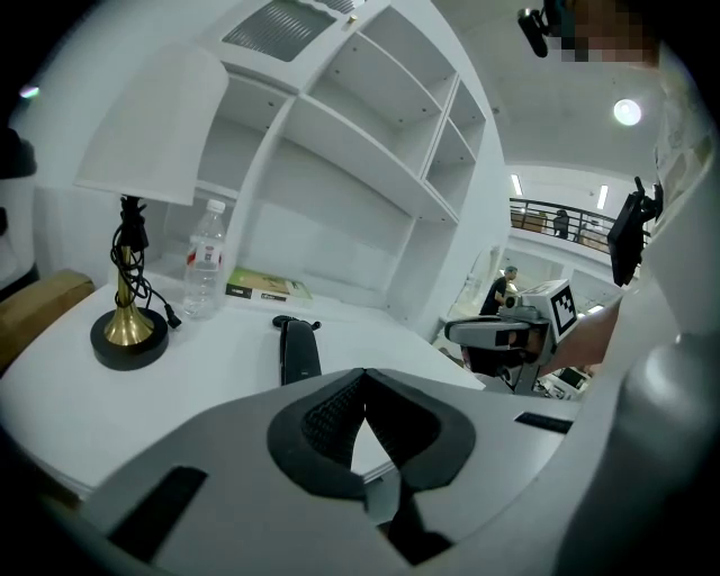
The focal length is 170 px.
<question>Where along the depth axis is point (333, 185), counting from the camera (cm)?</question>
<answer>56.4 centimeters</answer>
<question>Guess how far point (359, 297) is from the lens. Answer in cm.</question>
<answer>77.5 centimeters</answer>
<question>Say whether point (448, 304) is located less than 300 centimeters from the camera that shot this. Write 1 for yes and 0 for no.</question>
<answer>1</answer>
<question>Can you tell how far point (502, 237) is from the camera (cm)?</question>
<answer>150.8 centimeters</answer>
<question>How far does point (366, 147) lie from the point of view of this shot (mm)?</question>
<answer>378 millimeters</answer>
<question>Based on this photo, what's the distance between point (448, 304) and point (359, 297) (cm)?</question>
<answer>88.0 centimeters</answer>
